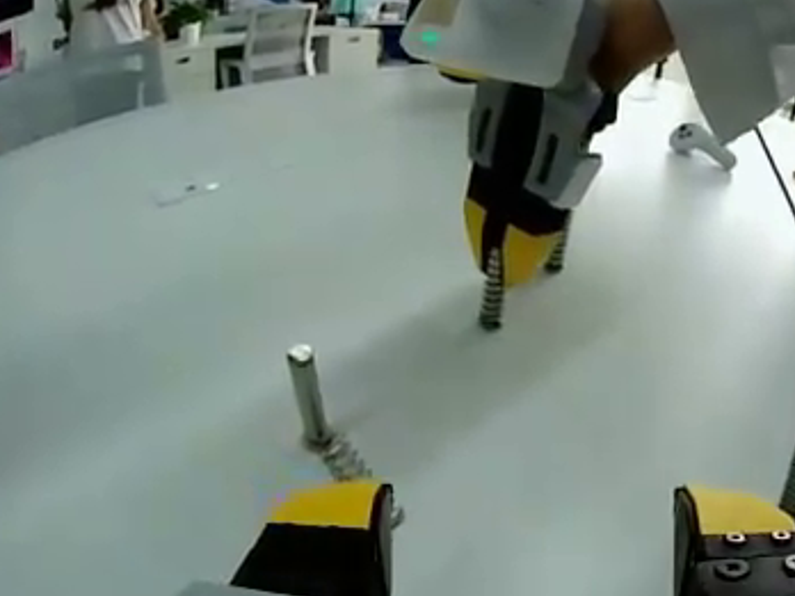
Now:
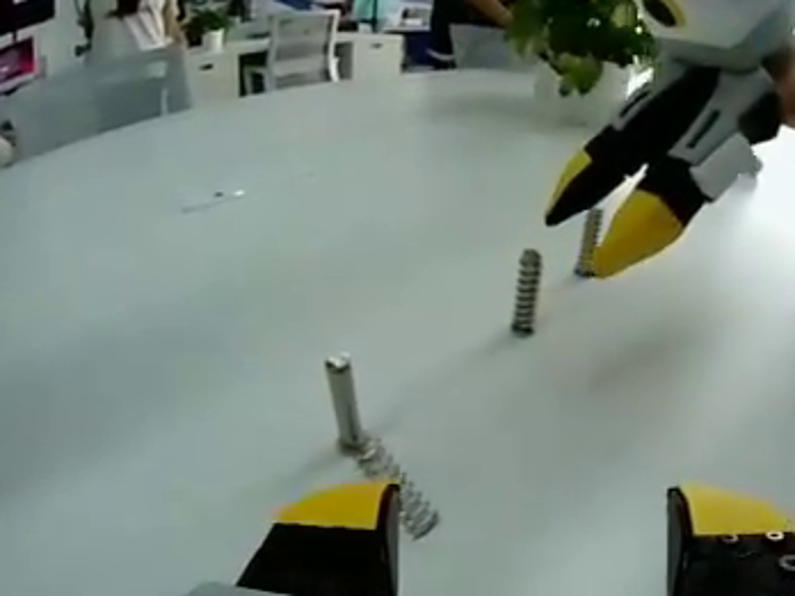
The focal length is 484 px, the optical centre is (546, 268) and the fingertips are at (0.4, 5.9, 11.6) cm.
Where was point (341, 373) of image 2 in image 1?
[304, 367]
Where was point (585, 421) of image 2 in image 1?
[560, 417]
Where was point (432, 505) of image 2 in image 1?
[397, 500]
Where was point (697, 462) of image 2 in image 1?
[675, 458]
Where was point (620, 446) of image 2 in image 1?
[592, 442]
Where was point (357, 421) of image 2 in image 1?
[322, 416]
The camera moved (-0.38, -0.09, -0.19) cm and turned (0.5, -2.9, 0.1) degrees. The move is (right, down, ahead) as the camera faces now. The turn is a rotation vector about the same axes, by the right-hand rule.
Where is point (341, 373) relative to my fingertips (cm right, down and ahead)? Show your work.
Same point in image 1: (304, 367)
Lens distortion: too large to triangulate
Depth by eye ≈ 19.0 cm
Right of the camera ≈ -8.7 cm
Down from the camera ≈ 4.5 cm
Offset = (right, down, depth) - fingertips = (-8.7, 4.5, 19.0) - (0.4, 5.9, 11.6) = (-9.1, -1.4, 7.4) cm
Between the fingers? no
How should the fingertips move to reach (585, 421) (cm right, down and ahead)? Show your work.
Same point in image 1: (560, 417)
Lens distortion: small
Without the rotation = (560, 417) rotated by (-0.5, 2.9, -0.1) degrees = (585, 422)
Disparity in y = 422 - 421 = 1 px, too small to triangulate
Depth by eye ≈ 25.6 cm
Right of the camera ≈ 2.2 cm
Down from the camera ≈ 8.4 cm
Offset = (right, down, depth) - fingertips = (2.2, 8.4, 25.6) - (0.4, 5.9, 11.6) = (1.8, 2.5, 14.0) cm
Between the fingers? no
